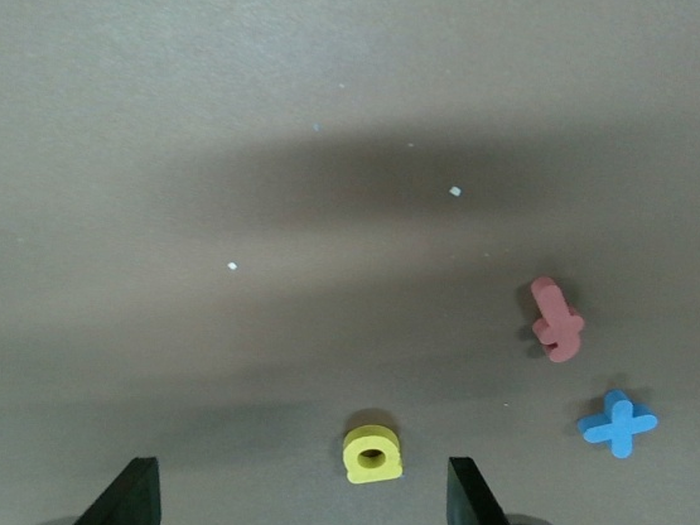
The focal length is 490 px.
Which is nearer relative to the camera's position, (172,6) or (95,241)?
(172,6)

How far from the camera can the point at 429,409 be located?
20.7 cm

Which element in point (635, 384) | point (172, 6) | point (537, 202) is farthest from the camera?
point (635, 384)

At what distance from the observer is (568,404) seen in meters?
0.208

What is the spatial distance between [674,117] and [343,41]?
115 millimetres

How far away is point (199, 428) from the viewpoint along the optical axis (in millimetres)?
208

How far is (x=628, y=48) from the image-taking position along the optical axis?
0.538ft

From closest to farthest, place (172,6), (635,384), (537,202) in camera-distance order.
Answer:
(172,6), (537,202), (635,384)

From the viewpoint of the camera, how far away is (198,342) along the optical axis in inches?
7.64

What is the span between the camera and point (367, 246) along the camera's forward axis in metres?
0.183

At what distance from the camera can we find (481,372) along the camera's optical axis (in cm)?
20.2

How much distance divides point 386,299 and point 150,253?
0.091 meters

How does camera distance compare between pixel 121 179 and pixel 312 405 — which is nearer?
pixel 121 179

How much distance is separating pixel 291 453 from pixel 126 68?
165 mm

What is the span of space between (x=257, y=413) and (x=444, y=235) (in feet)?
0.353

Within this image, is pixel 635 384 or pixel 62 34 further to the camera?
pixel 635 384

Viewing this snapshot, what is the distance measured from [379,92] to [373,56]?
0.011 m

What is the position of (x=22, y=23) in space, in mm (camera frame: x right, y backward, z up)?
(-106, -156, 77)

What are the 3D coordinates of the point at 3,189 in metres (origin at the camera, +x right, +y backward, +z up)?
(-0.125, -0.173, 0.026)

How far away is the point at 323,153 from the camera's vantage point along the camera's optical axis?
0.172 m

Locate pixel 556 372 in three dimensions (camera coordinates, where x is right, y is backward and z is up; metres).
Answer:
(0.086, -0.203, -0.046)

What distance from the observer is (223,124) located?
16.8 cm

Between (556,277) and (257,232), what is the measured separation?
0.114 metres
